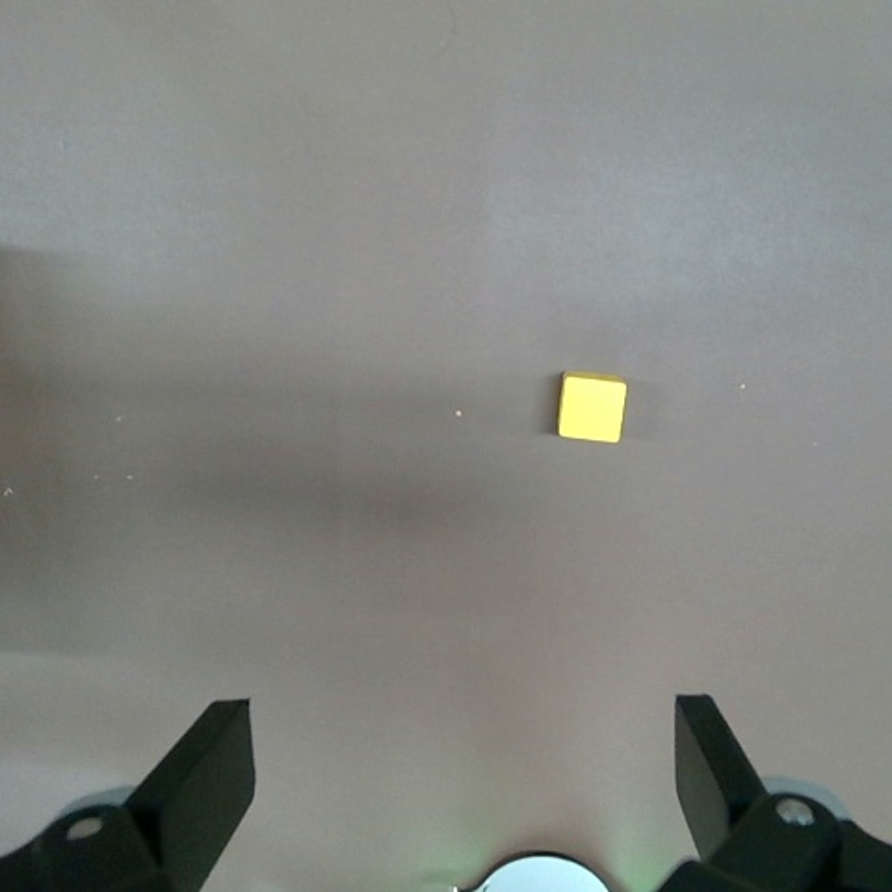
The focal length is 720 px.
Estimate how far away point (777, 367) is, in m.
0.607
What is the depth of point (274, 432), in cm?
64.7
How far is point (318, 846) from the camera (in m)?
0.745
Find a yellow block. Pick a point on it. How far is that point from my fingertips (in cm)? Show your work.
Where the fingertips would meet: at (464, 710), depth ≈ 16.4 cm
Yellow block: at (591, 398), depth ≈ 58.6 cm
Ahead = object depth - fingertip depth = 58.6 - 16.4 = 42.2 cm
Right of the fingertips ≈ 7.6 cm
Down from the fingertips ≈ -10.1 cm
Straight-line distance = √(ahead² + right² + down²) = √(42.2² + 7.6² + (-10.1)²) = 44.1 cm
